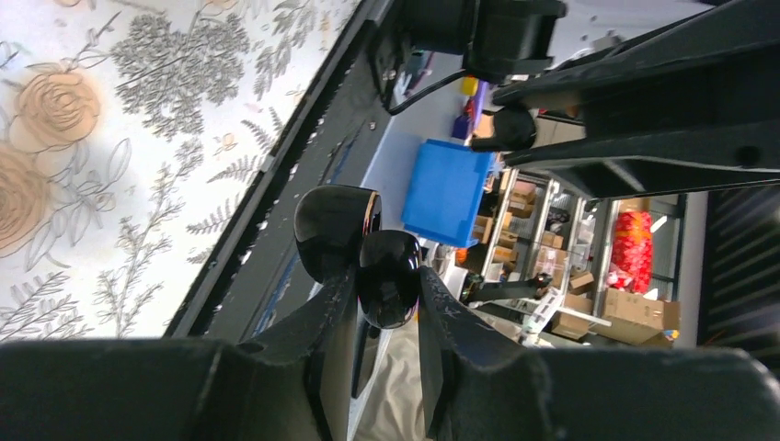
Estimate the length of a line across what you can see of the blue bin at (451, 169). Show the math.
True size ~ 15.3 cm
Edges: (437, 242), (458, 144)
Apparent size = sqrt((458 - 437)**2 + (242 - 144)**2) = 100 px
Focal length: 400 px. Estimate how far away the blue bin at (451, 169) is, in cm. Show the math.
Depth = focal length * true size / apparent size = 400 * 15.3 / 100 = 61.2 cm
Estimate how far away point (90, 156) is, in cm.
16.1
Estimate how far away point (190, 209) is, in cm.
22.0
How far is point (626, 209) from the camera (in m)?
3.865
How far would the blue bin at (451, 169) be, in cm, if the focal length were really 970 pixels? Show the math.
Depth = focal length * true size / apparent size = 970 * 15.3 / 100 = 148.4 cm
